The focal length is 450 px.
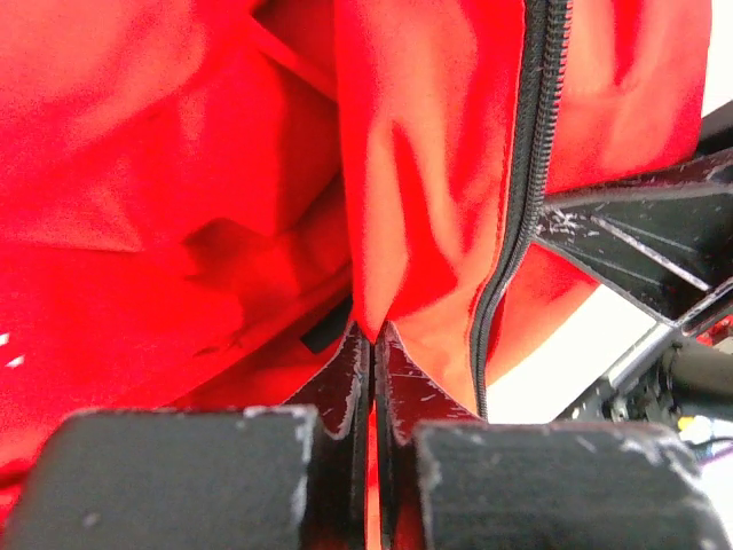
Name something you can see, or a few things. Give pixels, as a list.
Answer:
- zipper teeth (542, 150)

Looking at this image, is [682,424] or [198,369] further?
[682,424]

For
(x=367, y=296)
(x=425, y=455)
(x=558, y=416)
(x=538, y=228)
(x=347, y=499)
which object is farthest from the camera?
(x=558, y=416)

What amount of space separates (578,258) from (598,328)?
212 mm

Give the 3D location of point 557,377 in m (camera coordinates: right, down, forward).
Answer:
(0.141, 0.078, 0.339)

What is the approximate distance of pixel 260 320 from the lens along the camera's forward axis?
20.7 cm

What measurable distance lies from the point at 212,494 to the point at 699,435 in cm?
48.9

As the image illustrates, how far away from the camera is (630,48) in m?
0.183

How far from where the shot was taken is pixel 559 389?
33.9cm

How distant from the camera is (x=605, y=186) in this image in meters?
0.176

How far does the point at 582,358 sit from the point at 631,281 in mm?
195

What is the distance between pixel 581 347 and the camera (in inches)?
13.95

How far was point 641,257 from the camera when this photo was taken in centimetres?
17.3

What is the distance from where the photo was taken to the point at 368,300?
145mm

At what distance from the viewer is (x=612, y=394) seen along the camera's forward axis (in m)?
0.365

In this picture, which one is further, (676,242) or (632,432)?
(676,242)

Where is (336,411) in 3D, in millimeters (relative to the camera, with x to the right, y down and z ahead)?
(-6, 24, 78)

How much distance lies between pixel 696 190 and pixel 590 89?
2.49 inches
